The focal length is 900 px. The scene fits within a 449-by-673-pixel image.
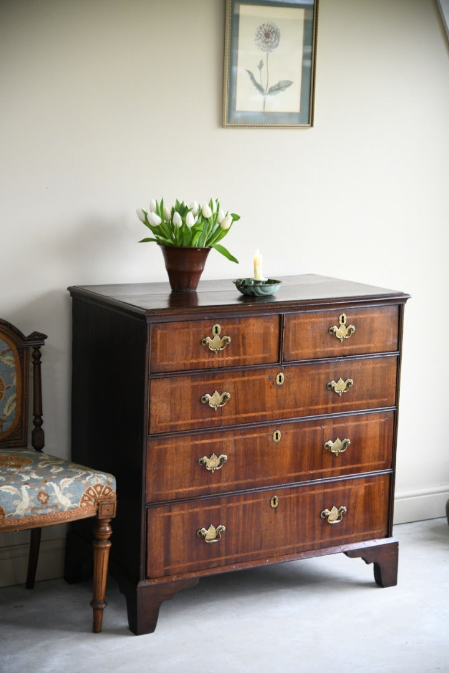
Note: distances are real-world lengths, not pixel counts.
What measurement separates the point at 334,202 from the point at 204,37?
79 cm

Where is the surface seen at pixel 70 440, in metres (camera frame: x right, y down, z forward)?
(-0.53, 0.36, 3.10)

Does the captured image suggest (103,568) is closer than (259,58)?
Yes

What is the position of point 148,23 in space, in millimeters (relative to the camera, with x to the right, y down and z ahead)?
(-251, -1032, 2979)

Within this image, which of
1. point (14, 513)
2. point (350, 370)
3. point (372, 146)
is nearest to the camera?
point (14, 513)

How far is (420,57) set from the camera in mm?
3477

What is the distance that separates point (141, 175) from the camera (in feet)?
10.0

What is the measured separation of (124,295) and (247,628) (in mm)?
1096

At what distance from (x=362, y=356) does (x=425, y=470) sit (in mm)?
1085

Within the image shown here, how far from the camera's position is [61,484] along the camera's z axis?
2539 millimetres

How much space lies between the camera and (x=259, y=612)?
114 inches

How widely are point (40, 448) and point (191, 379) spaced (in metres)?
0.62

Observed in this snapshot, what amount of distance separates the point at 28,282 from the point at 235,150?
2.87 feet

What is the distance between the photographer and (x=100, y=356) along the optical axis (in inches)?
111

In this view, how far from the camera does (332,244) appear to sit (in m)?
3.45

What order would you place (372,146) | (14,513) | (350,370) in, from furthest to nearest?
(372,146)
(350,370)
(14,513)

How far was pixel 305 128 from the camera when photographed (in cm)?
332

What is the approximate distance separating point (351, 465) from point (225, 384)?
57 centimetres

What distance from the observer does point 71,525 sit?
10.2 feet

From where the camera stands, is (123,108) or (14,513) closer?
(14,513)

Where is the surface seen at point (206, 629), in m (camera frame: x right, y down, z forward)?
(-0.06, 0.90, 2.77)

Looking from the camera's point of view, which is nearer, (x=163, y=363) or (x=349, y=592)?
(x=163, y=363)

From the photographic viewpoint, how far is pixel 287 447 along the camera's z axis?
112 inches
